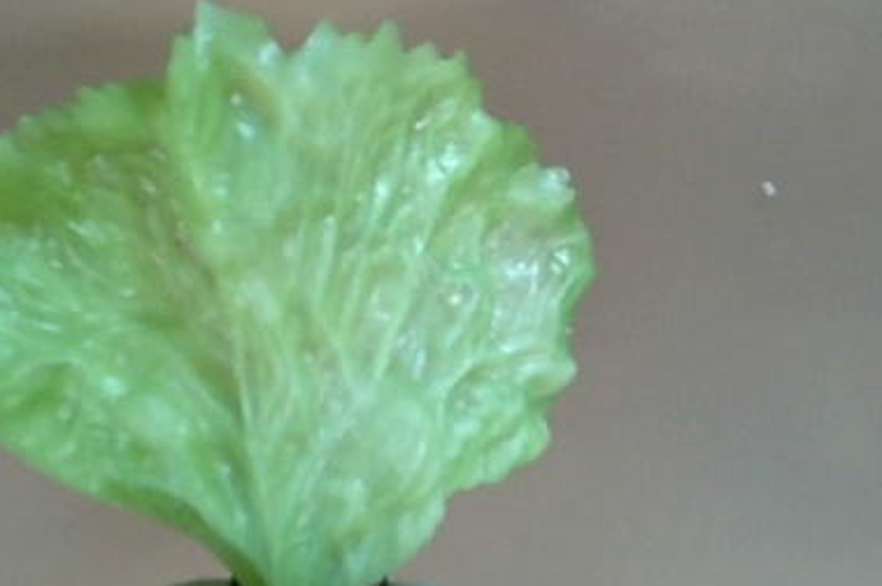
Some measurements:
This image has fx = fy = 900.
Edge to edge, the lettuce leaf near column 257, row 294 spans 0.08 metres.
